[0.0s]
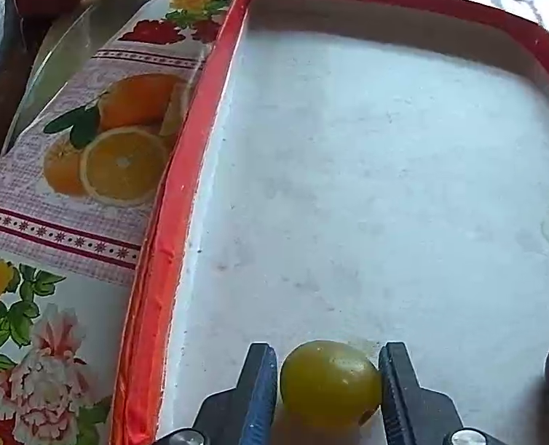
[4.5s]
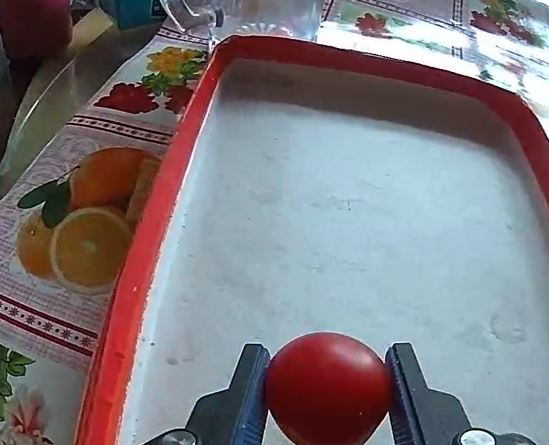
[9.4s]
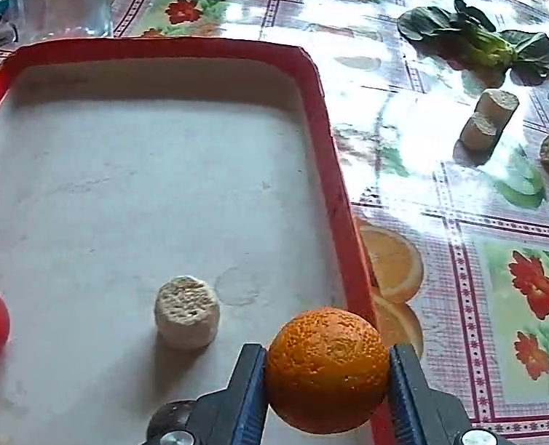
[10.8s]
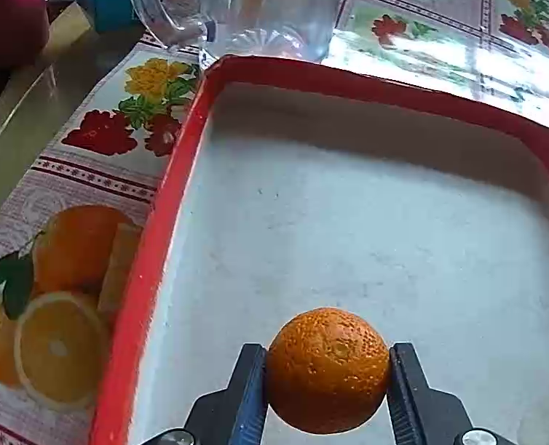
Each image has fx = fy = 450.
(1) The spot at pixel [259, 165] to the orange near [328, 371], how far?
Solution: 12.9 centimeters
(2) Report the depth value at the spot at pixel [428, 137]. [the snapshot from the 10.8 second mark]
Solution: 23.1 centimeters
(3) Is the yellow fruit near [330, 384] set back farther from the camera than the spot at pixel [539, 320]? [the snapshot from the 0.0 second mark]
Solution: no
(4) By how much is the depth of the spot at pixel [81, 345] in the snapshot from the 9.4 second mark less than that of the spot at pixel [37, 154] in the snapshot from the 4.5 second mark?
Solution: 6.6 centimeters
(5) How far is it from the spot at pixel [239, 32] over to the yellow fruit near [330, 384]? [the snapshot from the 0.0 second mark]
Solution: 19.6 centimeters
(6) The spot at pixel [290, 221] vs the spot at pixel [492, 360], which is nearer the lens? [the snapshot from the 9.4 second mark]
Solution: the spot at pixel [492, 360]
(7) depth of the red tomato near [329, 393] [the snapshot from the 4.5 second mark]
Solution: 9.9 centimeters
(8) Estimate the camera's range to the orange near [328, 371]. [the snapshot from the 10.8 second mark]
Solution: 10.2 centimeters
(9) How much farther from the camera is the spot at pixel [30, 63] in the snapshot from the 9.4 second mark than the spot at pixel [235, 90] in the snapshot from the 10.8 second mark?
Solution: 3.7 centimeters
